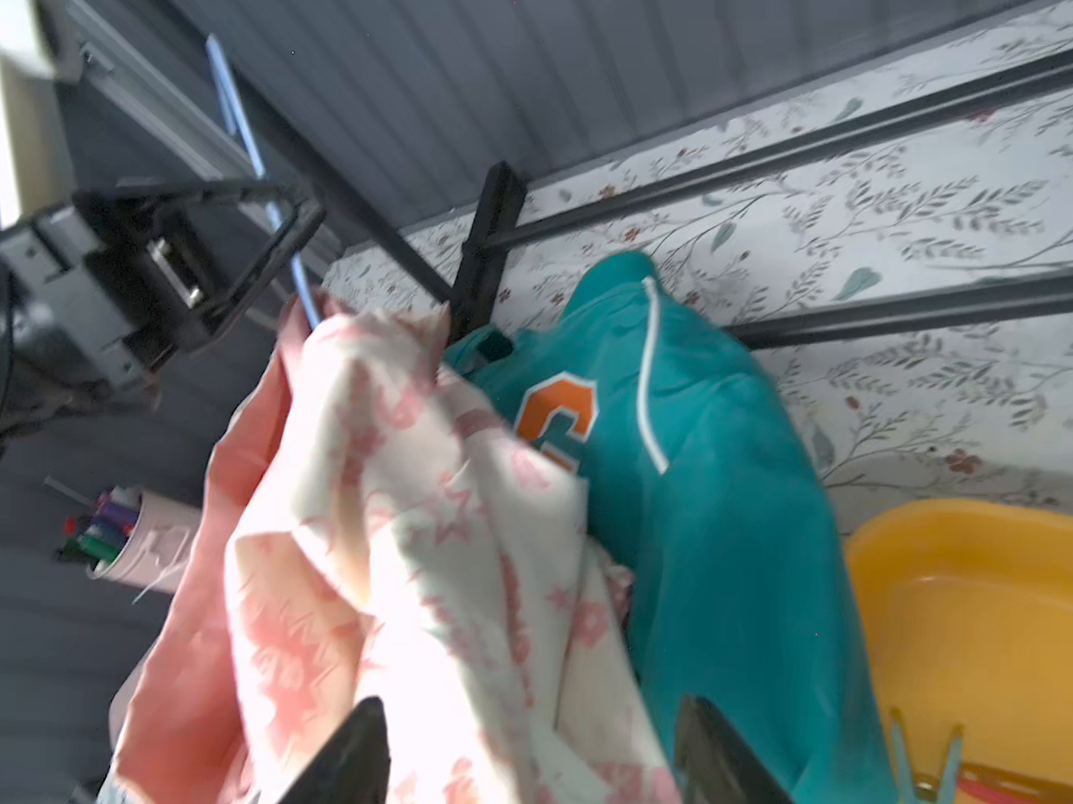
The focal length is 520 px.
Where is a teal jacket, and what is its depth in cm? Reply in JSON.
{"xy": [722, 496], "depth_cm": 19.6}
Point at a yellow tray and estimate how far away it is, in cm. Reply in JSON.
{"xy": [1029, 602], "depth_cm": 24.8}
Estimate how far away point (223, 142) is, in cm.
72.8
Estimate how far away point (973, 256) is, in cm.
33.4
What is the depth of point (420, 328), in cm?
22.4
